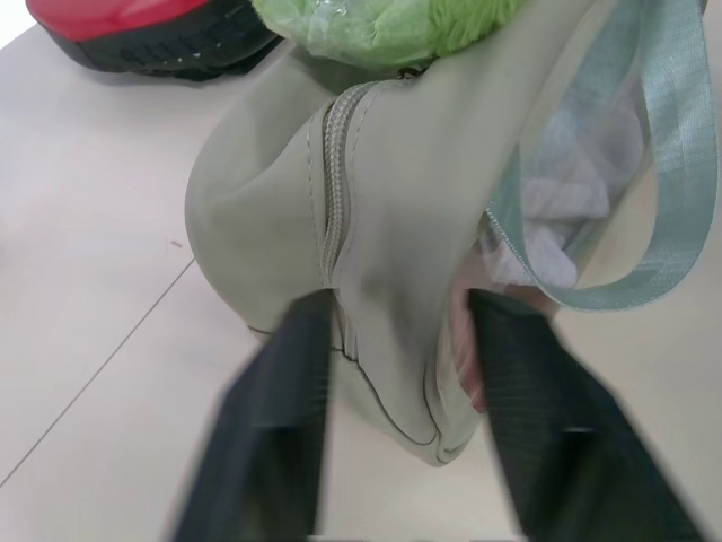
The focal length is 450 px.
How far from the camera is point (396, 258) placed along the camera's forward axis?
106 mm

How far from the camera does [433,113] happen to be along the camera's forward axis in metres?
0.10

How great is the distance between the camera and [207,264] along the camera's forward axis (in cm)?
14.9

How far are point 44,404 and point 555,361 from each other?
293mm

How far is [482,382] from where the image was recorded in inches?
3.71

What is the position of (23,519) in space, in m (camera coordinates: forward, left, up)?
(0.228, 0.173, -0.127)

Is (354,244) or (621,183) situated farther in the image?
(621,183)

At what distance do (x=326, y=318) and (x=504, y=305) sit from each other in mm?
39

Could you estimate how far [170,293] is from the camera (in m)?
0.28

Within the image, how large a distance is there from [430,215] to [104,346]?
252mm

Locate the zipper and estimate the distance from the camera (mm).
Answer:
(329, 192), 113 mm

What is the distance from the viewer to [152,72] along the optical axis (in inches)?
15.74

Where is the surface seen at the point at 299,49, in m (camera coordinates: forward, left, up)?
(0.129, 0.018, 0.064)

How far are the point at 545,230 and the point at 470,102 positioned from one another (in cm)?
13.7

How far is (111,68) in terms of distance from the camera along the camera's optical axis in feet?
1.25

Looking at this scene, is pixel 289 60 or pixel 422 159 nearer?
pixel 422 159

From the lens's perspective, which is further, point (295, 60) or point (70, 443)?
point (70, 443)

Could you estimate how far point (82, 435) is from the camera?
9.72 inches
